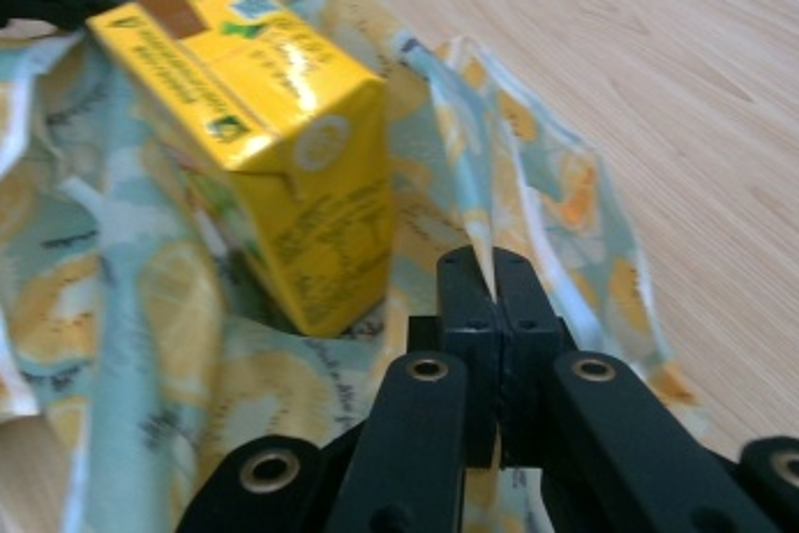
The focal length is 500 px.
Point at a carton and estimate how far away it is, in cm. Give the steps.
Pixel: (282, 141)
Opposite edges: (223, 169), (368, 71)
Apparent size = √((368 - 223)² + (169 - 71)²) = 175 px
Physical size ≈ 3.8 cm
Distance = focal length × physical size / apparent size = 500 × 3.8 / 175 = 10.9 cm
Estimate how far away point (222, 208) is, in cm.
13.3
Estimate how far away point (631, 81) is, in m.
0.273
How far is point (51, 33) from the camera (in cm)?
19.1
